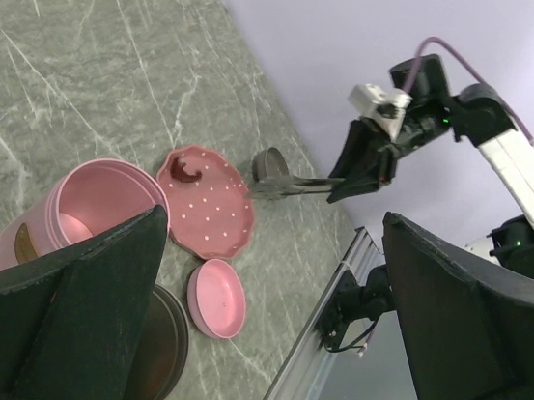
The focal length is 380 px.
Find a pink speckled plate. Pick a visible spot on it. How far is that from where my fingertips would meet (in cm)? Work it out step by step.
Where the fingertips would meet: at (273, 218), depth ~ 14.9 cm
Pink speckled plate: at (210, 214), depth ~ 62.0 cm
Ahead = object depth - fingertip depth = 62.0 - 14.9 = 47.1 cm
Right of the fingertips ~ -12.1 cm
Down from the fingertips ~ 5.0 cm
Distance = sqrt(ahead**2 + right**2 + down**2) = sqrt(47.1**2 + (-12.1)**2 + 5.0**2) = 48.9 cm
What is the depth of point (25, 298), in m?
0.071
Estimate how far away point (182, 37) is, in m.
0.764
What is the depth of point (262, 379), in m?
0.578
